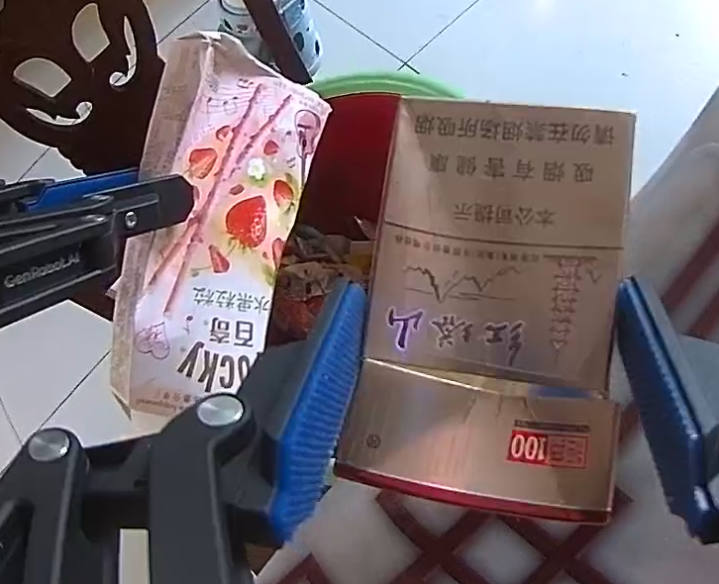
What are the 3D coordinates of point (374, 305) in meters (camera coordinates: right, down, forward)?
(0.003, 0.003, 0.135)

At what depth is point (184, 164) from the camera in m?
0.238

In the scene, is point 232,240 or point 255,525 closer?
point 255,525

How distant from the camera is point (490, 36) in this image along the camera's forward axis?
1141mm

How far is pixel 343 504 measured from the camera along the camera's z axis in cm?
24.0

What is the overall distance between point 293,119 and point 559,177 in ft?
0.564

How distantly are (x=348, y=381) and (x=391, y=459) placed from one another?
0.020 metres

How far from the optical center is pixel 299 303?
0.416 meters

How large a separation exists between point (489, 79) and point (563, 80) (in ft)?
0.474

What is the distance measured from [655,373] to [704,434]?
0.75 inches

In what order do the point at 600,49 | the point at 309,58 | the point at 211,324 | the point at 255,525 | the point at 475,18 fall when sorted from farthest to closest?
the point at 475,18
the point at 600,49
the point at 309,58
the point at 211,324
the point at 255,525

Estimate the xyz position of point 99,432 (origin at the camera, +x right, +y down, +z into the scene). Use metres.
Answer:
(-0.525, 0.303, 1.130)

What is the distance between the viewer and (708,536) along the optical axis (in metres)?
0.067

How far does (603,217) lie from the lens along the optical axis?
118 mm

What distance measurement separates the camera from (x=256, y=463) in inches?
3.33

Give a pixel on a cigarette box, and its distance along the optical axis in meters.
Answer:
[507, 269], 0.125 meters

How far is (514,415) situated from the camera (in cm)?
11.7

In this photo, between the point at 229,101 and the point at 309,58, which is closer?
the point at 229,101
